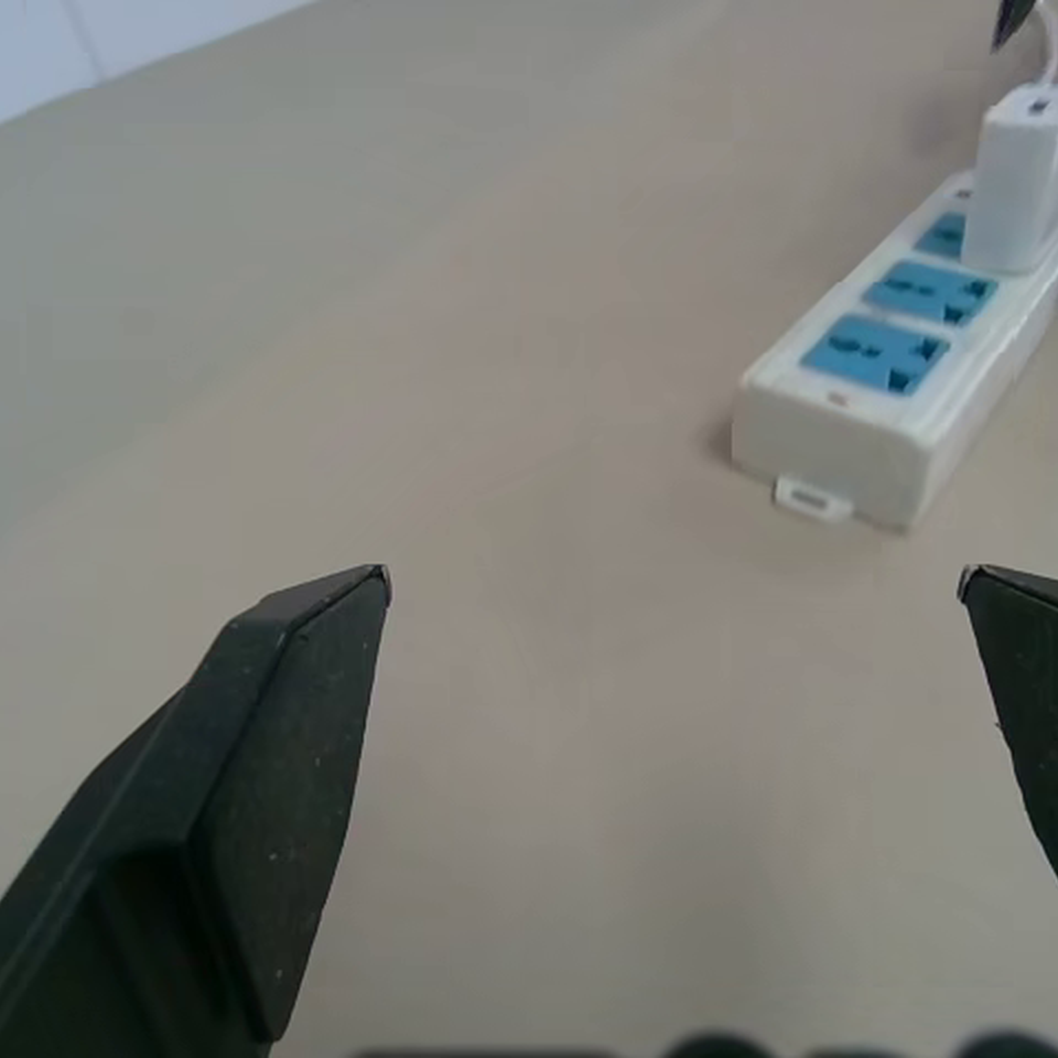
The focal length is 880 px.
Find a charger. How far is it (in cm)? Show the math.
Location: (1026, 177)
Opposite edges: (1004, 272), (1042, 82)
Size in pixels = √((1042 − 1004)² + (272 − 82)²) = 194 px
True size ≈ 6.2 cm
Depth = focal length × true size ÷ size in pixels = 880 × 6.2 ÷ 194 = 28.1 cm
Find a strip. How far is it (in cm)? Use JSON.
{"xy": [891, 366], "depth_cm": 25.0}
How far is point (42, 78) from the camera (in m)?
0.602
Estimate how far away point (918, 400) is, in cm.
23.9
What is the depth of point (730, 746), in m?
0.199
